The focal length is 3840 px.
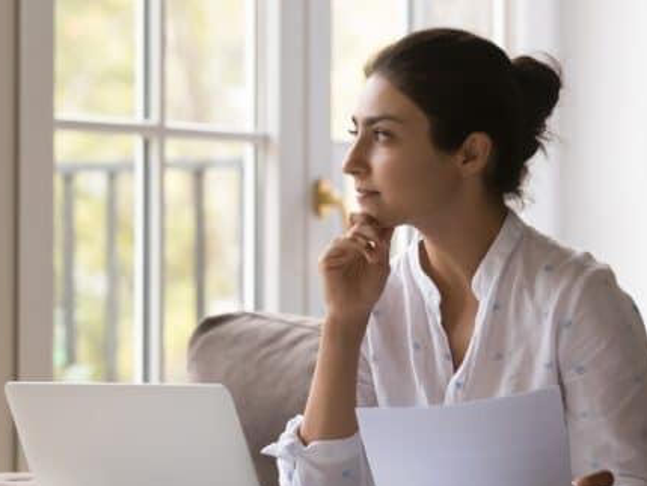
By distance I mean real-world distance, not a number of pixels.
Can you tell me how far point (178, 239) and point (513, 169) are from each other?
101 inches

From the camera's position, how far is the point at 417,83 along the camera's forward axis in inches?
169

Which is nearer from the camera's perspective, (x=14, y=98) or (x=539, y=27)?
(x=14, y=98)

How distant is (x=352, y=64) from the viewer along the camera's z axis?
24.4ft

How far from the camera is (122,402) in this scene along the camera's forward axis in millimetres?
3490

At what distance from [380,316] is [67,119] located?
7.35 feet

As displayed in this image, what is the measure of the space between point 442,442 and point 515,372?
56 centimetres

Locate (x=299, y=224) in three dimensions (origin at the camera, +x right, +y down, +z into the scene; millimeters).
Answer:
(-45, -35, 7147)

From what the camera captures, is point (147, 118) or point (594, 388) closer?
point (594, 388)

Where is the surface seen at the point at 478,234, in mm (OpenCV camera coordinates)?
(176, -9, 4359)

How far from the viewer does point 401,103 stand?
4.29m

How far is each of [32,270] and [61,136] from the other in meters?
0.29

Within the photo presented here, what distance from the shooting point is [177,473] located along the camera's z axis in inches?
137

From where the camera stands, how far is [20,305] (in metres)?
6.47

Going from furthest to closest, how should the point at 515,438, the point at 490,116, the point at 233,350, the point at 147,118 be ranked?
the point at 147,118, the point at 233,350, the point at 490,116, the point at 515,438

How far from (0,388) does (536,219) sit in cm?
184

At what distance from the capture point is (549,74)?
4.45 metres

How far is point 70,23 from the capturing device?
667 centimetres

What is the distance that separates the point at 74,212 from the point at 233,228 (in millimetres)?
497

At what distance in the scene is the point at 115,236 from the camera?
676 cm

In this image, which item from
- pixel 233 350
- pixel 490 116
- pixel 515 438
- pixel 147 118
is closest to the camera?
pixel 515 438

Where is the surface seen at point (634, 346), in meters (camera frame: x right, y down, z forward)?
(0.33, 0.11, 4.08)
